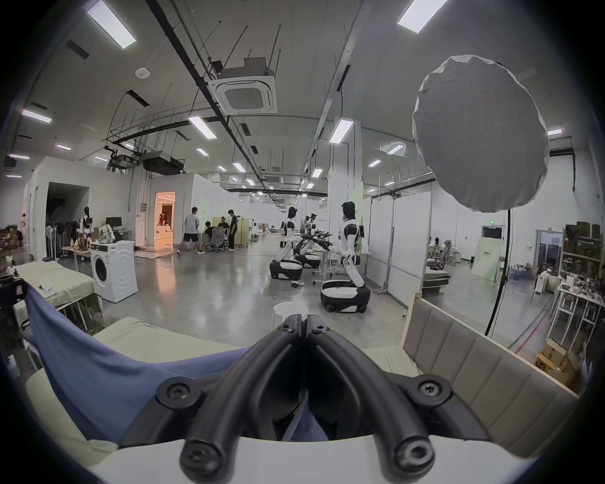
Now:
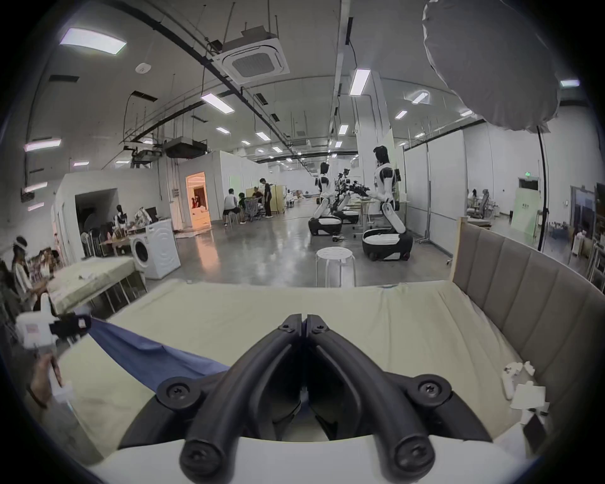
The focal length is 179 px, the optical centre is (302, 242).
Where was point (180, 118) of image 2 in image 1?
[164, 132]
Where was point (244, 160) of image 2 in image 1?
[217, 187]
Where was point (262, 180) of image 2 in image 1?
[230, 211]
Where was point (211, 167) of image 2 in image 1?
[183, 187]
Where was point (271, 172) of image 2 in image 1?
[241, 201]
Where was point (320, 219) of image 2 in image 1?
[282, 263]
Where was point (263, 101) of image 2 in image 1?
[246, 132]
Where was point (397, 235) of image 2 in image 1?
[355, 289]
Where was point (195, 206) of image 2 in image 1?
[160, 223]
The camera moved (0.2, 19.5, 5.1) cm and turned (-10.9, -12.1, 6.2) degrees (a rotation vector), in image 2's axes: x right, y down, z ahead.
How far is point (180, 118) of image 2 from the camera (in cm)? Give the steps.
Same point in image 1: (164, 132)
Lens distortion: too large to triangulate
Depth ≈ 523.1 cm
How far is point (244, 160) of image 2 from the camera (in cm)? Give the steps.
Same point in image 1: (217, 187)
Lens distortion: too large to triangulate
Depth ≈ 736.8 cm
